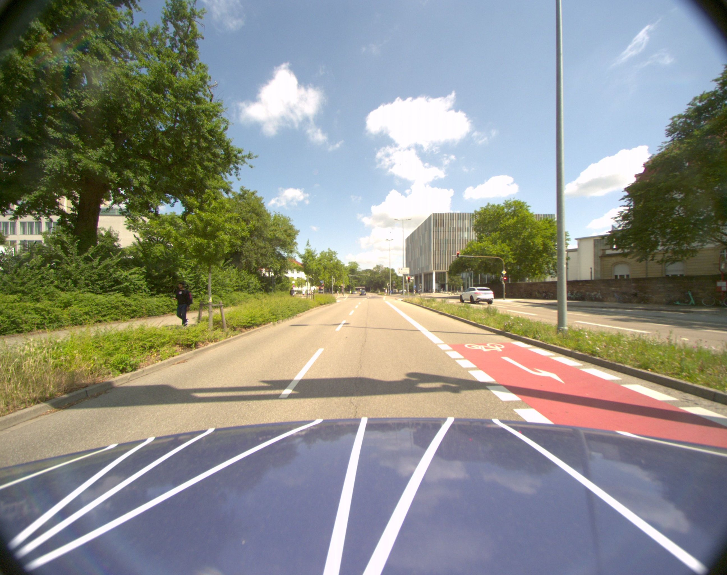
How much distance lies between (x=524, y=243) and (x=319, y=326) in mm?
37497

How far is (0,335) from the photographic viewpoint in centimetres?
747

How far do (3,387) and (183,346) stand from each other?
311cm

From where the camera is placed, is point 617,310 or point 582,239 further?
point 582,239

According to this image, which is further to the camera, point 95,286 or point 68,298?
point 95,286

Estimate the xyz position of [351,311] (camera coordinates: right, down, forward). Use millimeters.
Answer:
(-1019, 1549, 19104)

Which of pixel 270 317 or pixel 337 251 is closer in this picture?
pixel 270 317

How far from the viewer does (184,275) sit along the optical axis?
14140mm

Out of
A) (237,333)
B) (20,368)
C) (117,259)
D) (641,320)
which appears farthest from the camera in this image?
(641,320)

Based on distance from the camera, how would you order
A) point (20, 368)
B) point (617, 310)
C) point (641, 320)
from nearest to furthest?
1. point (20, 368)
2. point (641, 320)
3. point (617, 310)

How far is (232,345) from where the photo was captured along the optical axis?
793 centimetres

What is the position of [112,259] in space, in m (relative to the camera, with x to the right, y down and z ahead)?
(-11.74, -1.44, 11.87)

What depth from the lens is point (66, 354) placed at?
4.70 meters

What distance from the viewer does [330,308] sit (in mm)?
21835

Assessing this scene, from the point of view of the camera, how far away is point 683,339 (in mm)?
8193

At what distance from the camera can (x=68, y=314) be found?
9345 millimetres

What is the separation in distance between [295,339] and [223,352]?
2.22 m

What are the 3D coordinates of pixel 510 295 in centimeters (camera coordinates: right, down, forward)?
(2235, 84, 3921)

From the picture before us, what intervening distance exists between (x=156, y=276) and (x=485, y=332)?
15.6 metres

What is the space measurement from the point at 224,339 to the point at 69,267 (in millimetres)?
10066

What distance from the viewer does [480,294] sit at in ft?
78.4

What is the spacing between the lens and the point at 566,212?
664 cm

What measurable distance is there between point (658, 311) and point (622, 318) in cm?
664
